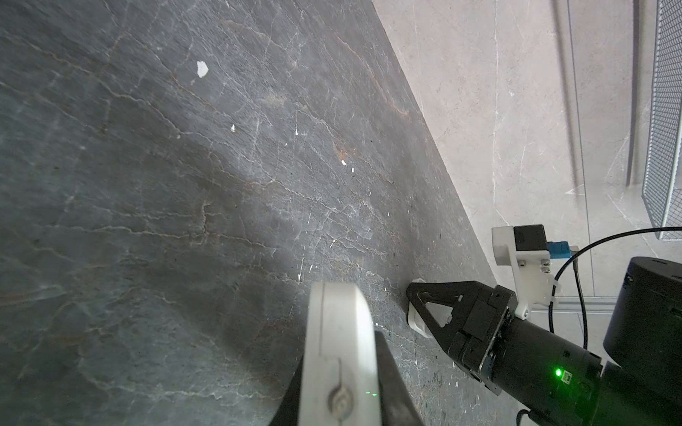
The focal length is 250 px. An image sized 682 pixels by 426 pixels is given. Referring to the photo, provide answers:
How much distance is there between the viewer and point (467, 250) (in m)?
0.544

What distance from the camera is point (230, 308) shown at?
0.139 metres

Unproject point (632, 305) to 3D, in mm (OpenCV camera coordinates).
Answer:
(177, 53, 150)

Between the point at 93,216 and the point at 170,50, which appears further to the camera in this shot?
the point at 170,50

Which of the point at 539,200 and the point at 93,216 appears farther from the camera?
the point at 539,200

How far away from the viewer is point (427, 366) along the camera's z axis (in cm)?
30.4

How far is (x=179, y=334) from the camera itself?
11.9cm

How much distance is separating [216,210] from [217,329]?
5.8 cm

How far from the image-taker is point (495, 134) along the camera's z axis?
0.479m

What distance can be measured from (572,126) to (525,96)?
0.103 metres

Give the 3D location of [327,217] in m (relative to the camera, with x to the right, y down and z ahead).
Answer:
(-0.010, 0.003, 0.212)

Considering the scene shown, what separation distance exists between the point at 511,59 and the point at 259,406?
51.8 cm

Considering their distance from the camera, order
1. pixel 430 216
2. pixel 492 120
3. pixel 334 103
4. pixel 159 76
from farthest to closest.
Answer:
1. pixel 492 120
2. pixel 430 216
3. pixel 334 103
4. pixel 159 76

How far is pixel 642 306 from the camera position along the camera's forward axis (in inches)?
5.73

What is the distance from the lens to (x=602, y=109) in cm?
39.9

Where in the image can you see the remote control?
(339, 316)

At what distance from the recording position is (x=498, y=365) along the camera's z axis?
20.4 centimetres

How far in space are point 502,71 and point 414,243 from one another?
1.029 feet
